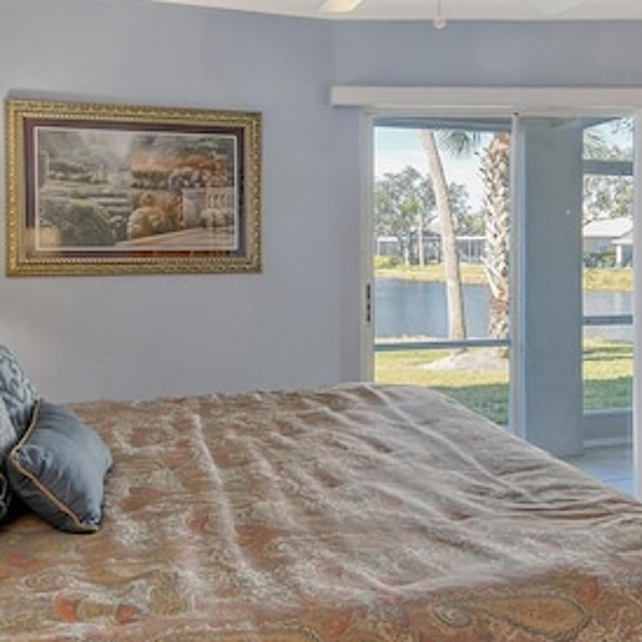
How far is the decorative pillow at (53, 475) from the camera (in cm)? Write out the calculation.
Edge pixels: (7, 455), (105, 507)
Real size: about 22.2 cm
Size in pixels = sqrt((105 - 7)^2 + (507 - 455)^2) = 111 px
Focal length: about 780 px
Distance = focal length * real size / size in pixels = 780 * 22.2 / 111 = 156.0 cm
